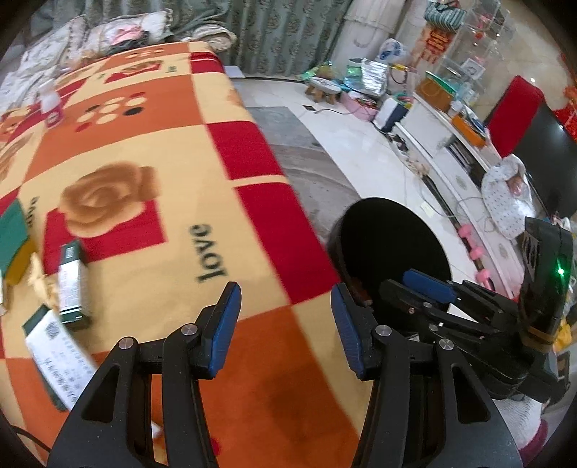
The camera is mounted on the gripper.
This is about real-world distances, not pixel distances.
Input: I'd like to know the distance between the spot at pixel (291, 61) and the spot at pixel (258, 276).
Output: Approximately 224.1 centimetres
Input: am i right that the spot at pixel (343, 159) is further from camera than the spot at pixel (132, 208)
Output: Yes
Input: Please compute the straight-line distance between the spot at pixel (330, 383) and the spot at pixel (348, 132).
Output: Approximately 153.0 centimetres
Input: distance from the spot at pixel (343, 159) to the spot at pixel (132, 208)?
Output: Approximately 116.0 centimetres
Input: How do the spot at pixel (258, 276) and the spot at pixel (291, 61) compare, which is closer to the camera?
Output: The spot at pixel (258, 276)
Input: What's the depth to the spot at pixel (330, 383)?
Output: Approximately 14.7 centimetres
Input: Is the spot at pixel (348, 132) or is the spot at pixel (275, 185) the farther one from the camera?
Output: The spot at pixel (348, 132)
